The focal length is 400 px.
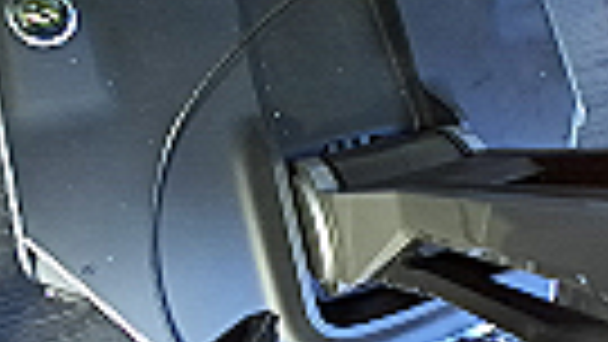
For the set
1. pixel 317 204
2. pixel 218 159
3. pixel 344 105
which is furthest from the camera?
pixel 344 105

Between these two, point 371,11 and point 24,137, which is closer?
point 24,137

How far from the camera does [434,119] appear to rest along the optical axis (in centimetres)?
46.2

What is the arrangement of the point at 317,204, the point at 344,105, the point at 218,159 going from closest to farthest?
1. the point at 317,204
2. the point at 218,159
3. the point at 344,105

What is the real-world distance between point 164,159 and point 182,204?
0.151ft

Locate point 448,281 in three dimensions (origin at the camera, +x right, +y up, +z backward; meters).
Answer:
(0.086, -0.066, -0.238)

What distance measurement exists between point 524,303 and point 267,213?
0.768 ft

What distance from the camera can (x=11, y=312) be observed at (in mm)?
603

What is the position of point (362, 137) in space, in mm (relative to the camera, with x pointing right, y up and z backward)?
(68, 39, -466)

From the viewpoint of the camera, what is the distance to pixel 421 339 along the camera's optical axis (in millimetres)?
398

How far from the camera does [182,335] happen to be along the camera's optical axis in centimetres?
37.2

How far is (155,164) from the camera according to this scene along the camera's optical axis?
38.6 cm

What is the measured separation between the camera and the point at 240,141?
0.407 m

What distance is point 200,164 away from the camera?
39.6 centimetres

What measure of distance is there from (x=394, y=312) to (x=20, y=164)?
1.199 feet

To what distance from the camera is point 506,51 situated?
1.656ft

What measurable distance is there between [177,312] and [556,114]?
0.508 meters

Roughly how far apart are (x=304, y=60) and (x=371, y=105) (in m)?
0.096

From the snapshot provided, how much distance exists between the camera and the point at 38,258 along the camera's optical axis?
0.359 m

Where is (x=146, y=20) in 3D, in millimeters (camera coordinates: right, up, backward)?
(-155, 149, -402)

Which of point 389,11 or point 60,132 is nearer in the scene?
point 60,132

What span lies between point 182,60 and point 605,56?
101.0 centimetres

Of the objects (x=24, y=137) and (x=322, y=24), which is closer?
(x=24, y=137)
